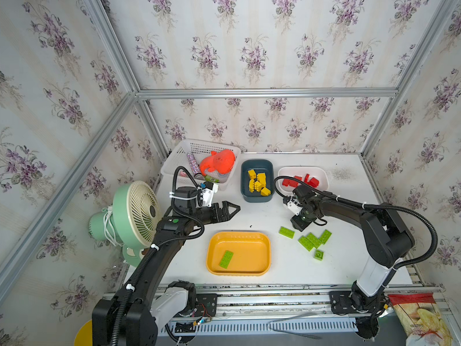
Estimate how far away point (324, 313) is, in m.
0.730
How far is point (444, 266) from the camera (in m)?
0.774
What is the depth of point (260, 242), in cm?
88.1
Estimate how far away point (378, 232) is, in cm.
49.0
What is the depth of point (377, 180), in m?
1.196
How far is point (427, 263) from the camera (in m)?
0.836
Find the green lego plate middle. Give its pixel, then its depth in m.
(316, 241), 0.886 m
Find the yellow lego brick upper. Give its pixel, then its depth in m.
(265, 191), 1.034 m
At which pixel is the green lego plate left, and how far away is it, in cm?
(225, 261), 83.3 cm
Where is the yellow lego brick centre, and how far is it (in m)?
(261, 177), 1.093 m
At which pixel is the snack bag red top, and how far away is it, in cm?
(422, 323), 66.2 cm
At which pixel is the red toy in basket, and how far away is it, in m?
(222, 162), 1.071 m
